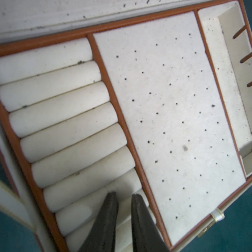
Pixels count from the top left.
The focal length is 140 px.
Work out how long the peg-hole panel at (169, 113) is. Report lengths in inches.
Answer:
5.7 inches
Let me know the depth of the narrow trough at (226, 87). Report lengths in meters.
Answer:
0.146 meters
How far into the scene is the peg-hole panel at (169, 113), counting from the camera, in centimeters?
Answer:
10.5 centimeters
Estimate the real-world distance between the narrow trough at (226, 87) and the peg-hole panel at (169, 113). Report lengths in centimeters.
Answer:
8.8 centimeters
